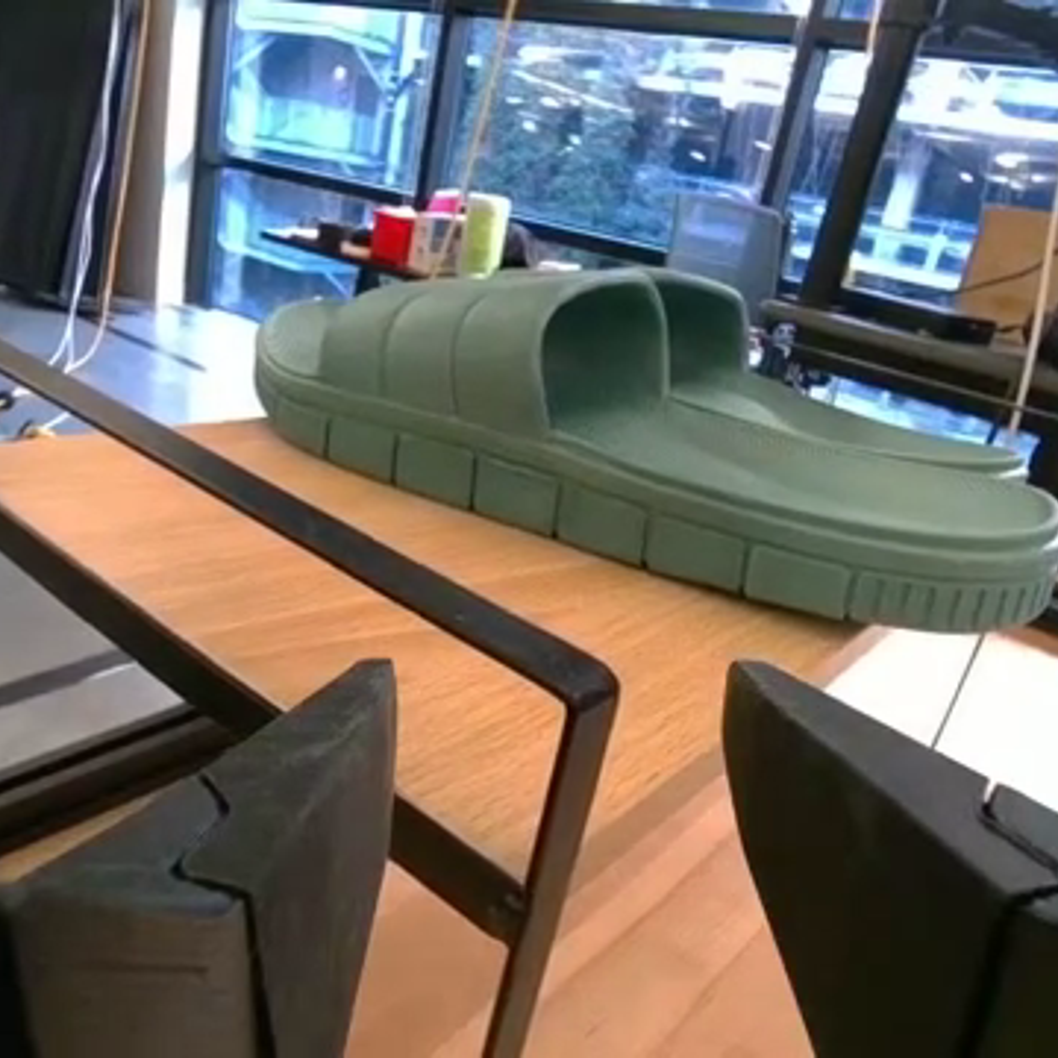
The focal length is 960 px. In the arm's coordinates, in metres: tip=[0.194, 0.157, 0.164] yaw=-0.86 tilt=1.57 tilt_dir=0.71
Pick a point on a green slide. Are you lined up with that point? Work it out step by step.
Green slide: at (471, 386)
Where the gripper would land if lowered vertically: (563, 707)
Error right in the picture ≈ -0.014 m
Error up in the picture ≈ 0.134 m
Picture right, in the arm's axes = (cos(yaw), sin(yaw)) = (cos(-0.86), sin(-0.86)) = (0.652, -0.758)
Picture up, in the arm's axes = (-sin(yaw), cos(yaw)) = (0.758, 0.652)
Move = error right × picture right + error up × picture up = -0.014 × (0.652, -0.758) + 0.134 × (0.758, 0.652) = (0.092, 0.098) m
New position = tip + move = (0.194, 0.157) + (0.092, 0.098) = (0.286, 0.255) m
Distance to move = √(0.092² + 0.098²) = 0.134 m
Lined up (within 0.02 m)? 0.134 ≥ 0.02, so no
